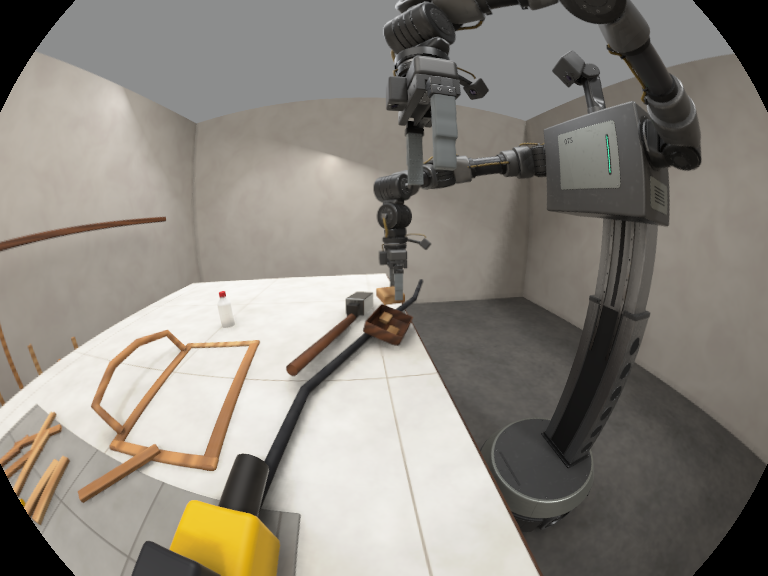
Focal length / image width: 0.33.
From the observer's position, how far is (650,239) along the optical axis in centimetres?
42.6

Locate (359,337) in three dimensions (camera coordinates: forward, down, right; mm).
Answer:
(673, 133, -66)

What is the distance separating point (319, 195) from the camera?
9.490 ft

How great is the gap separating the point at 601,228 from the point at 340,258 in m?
3.089

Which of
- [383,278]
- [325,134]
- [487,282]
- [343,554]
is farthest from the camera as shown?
[487,282]

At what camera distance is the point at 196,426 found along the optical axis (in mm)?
330

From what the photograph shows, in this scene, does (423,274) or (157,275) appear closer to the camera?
(157,275)

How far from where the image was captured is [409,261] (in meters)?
3.235

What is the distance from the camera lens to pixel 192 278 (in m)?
2.767

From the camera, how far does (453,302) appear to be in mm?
3398

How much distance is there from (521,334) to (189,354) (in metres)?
2.693

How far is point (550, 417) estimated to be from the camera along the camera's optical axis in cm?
120.8

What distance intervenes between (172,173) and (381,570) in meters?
3.662

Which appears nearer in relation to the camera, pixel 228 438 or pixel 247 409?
pixel 228 438

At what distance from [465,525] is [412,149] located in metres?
0.490

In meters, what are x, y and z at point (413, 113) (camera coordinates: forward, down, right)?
(0.279, -0.229, 0.039)

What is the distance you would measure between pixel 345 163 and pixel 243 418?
3.015 m

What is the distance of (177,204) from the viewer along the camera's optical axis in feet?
7.637

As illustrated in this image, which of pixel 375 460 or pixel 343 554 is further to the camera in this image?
pixel 375 460

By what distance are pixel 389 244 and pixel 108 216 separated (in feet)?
8.512

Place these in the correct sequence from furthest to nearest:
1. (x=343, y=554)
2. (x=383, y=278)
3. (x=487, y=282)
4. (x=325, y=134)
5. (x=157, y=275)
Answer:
(x=487, y=282), (x=325, y=134), (x=157, y=275), (x=383, y=278), (x=343, y=554)

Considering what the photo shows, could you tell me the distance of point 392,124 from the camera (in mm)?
2735

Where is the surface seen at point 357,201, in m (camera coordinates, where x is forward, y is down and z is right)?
(2.965, -1.053, -0.322)
